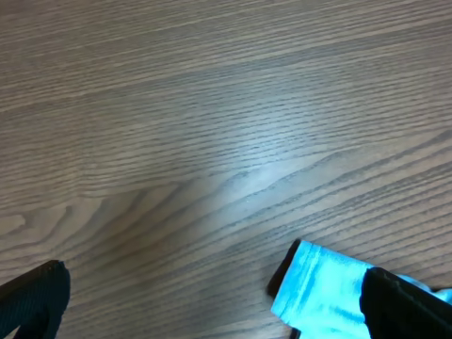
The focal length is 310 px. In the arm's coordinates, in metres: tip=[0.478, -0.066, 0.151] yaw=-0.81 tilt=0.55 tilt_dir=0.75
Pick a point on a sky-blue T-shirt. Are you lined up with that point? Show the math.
Sky-blue T-shirt: pixel (320, 292)
Where the gripper would land: (213, 230)
Gap right in the image ≈ 0.080 m
Gap up in the image ≈ -0.043 m
Image right, in the arm's axes = (cos(yaw), sin(yaw)) = (cos(-0.81), sin(-0.81)) = (0.689, -0.724)
Image up, in the arm's axes = (-sin(yaw), cos(yaw)) = (0.724, 0.689)
Move = gap right · image right + gap up · image up = 0.080 · (0.689, -0.724) + (-0.043) · (0.724, 0.689) = (0.024, -0.088) m
Goal = tip + move = (0.478, -0.066) + (0.024, -0.088) = (0.502, -0.154) m
Distance to move = √(0.024² + (-0.088)²) = 0.091 m
Lined up (within 0.02 m)? 0.091 ≥ 0.02, so no
